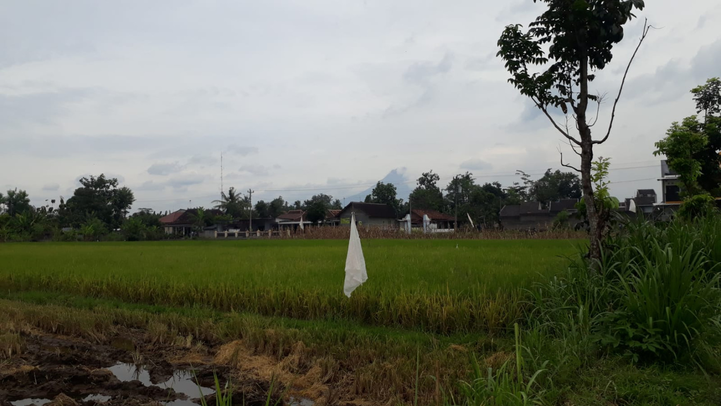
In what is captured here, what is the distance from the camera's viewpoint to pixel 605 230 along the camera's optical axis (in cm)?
693

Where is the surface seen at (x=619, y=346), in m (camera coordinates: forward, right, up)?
(4.15, 2.30, -1.28)

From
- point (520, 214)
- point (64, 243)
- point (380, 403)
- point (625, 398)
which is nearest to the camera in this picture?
point (625, 398)

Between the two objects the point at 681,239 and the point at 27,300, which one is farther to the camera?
the point at 27,300

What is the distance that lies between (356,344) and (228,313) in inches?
99.7

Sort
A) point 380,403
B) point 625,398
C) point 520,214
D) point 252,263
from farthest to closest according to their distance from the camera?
point 520,214 > point 252,263 > point 380,403 > point 625,398

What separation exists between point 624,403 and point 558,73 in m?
4.05

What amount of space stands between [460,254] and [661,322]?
26.5ft

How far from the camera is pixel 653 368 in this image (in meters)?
3.76

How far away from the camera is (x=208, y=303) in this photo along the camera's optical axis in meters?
7.69

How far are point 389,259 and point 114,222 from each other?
44.4 meters

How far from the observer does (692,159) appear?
13.7m

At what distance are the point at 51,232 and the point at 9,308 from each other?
3488 cm

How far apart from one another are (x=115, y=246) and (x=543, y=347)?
76.0ft

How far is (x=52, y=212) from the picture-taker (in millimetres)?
44000

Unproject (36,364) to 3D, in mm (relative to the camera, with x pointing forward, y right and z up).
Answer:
(4980, -3450, -1722)

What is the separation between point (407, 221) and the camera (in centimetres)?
3531

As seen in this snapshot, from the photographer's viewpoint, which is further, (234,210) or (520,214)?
(234,210)

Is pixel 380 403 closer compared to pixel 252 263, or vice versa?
pixel 380 403

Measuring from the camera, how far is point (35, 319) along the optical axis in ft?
22.6

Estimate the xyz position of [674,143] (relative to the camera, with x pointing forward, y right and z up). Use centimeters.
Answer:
(1357, 912, 173)

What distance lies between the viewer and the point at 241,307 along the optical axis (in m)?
7.31

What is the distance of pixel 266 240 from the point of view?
2902 cm
